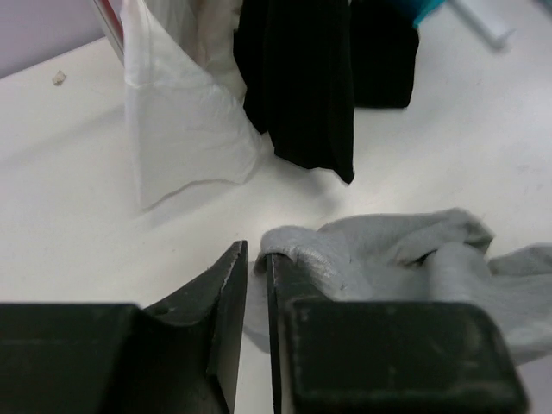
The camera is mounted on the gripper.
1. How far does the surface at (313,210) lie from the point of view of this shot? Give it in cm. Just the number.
50.7
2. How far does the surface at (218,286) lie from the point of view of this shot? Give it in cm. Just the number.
9.2
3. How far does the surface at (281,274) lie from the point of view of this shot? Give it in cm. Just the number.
10.1
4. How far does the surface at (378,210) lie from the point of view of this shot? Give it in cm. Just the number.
50.2
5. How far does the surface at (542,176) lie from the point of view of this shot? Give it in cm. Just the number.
50.6
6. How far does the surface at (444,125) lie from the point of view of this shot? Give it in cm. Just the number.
54.0
